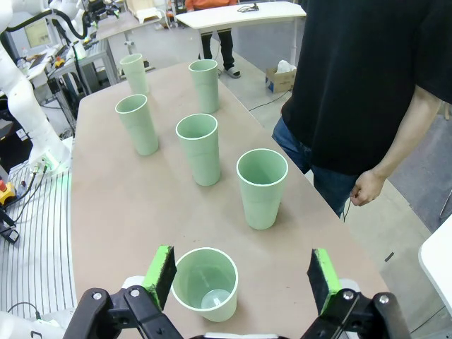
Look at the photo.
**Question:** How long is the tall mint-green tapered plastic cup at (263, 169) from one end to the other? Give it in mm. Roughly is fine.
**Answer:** 158 mm.

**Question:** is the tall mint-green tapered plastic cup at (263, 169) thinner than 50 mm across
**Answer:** No.

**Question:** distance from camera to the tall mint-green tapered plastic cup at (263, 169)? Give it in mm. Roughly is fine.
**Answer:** 495 mm.

